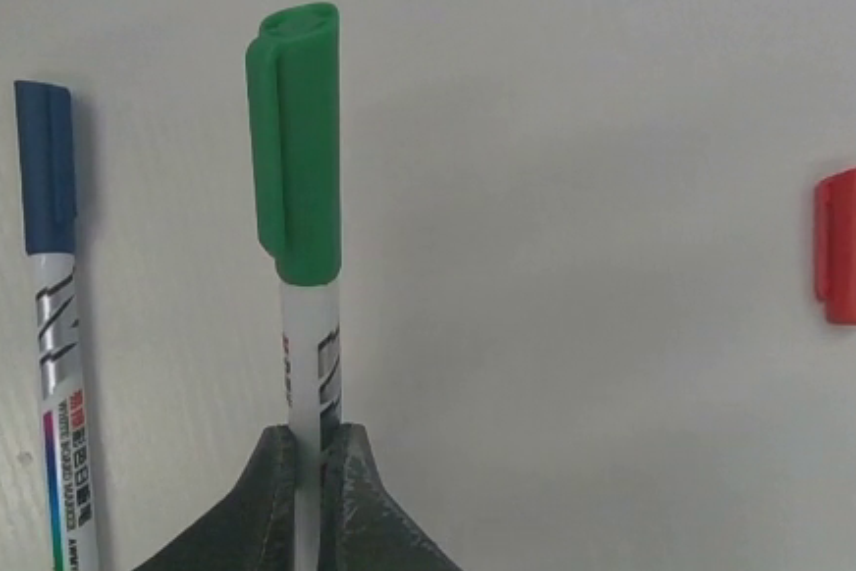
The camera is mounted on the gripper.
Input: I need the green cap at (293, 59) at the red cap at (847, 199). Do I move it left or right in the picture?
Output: right
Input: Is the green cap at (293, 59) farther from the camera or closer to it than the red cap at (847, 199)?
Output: closer
